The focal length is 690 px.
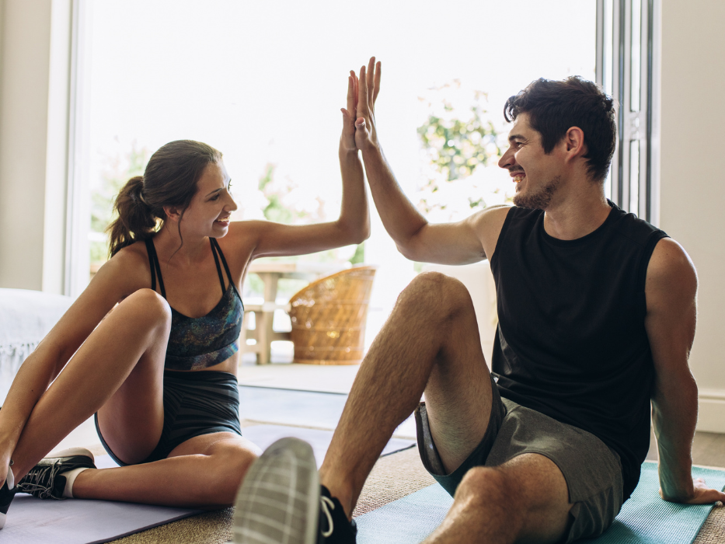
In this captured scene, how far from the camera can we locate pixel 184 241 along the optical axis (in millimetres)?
1669

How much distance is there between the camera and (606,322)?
1.26 metres

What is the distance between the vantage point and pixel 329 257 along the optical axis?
276 inches

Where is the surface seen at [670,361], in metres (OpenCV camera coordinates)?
(0.57, 0.17, 1.28)

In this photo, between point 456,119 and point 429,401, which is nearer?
point 429,401

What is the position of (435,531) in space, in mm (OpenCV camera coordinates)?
(100, 356, 945)

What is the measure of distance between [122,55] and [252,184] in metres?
1.61

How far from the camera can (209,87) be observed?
6.31 m

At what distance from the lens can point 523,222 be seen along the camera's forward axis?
1.47 meters

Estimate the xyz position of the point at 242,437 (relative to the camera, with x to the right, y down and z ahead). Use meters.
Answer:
(-0.28, 0.39, 1.60)

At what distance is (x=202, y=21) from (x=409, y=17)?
2.00 m

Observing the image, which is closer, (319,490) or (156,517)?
(319,490)

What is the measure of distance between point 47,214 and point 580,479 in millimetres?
4081

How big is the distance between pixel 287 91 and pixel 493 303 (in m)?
3.87

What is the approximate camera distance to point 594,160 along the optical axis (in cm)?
142

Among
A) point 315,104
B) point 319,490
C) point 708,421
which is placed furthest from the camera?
point 315,104

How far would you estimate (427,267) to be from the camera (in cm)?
392

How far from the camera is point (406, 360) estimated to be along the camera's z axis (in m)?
1.11

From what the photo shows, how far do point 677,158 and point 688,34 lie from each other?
0.50 meters

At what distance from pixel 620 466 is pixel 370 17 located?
16.5 ft

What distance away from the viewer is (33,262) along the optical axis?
4.43 metres

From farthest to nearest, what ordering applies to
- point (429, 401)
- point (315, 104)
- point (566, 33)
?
point (315, 104) → point (566, 33) → point (429, 401)
